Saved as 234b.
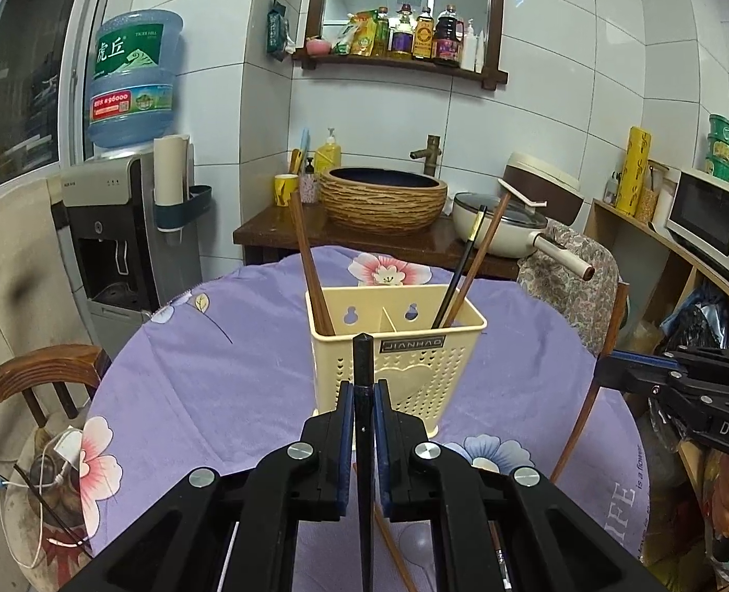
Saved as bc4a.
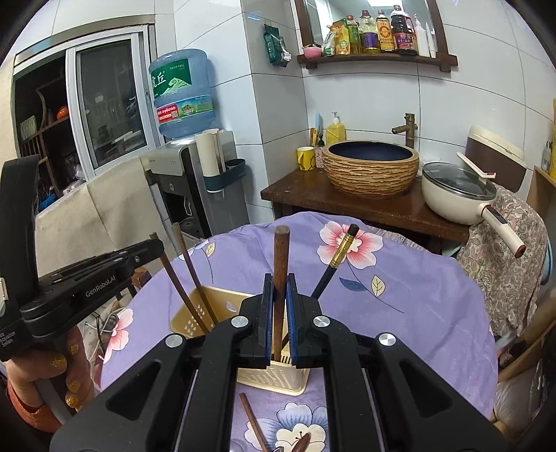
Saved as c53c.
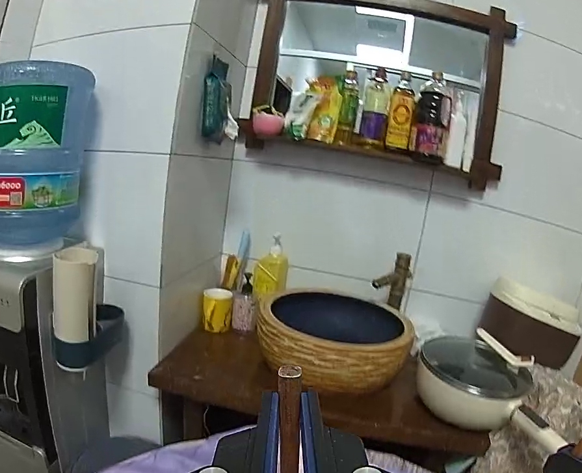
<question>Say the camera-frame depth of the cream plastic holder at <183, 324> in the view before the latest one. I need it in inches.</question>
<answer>8.1 inches.</answer>
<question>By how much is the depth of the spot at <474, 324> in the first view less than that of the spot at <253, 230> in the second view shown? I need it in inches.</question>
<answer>12.2 inches.</answer>
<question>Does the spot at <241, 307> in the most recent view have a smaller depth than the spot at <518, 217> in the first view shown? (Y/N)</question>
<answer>N.</answer>
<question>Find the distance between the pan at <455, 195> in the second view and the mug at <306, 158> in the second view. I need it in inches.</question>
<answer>27.9 inches.</answer>
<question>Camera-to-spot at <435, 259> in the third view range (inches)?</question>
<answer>45.2 inches.</answer>
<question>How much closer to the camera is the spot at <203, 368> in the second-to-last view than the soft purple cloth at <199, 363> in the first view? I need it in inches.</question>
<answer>13.0 inches.</answer>
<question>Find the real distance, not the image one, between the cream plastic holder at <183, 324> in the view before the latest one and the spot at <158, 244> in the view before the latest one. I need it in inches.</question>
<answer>3.9 inches.</answer>
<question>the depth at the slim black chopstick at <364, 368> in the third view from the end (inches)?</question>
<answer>4.6 inches.</answer>
